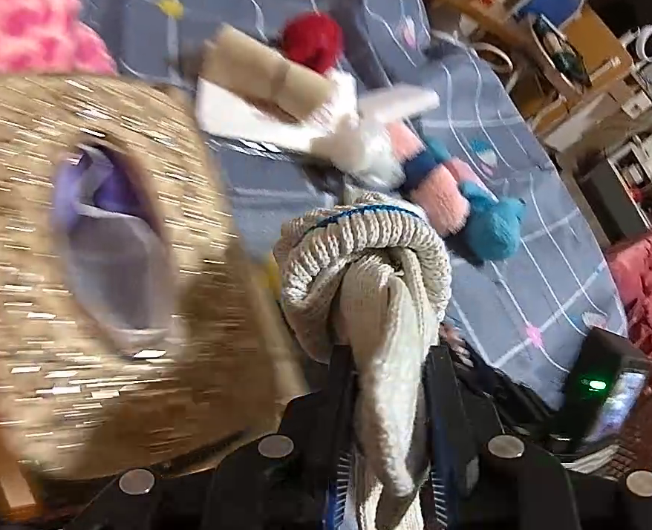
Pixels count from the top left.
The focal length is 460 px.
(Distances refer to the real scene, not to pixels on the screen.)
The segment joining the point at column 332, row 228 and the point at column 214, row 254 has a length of 62 millimetres.
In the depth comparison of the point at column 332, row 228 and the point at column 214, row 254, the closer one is the point at column 332, row 228.
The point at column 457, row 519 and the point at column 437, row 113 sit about 562 millimetres from each other.
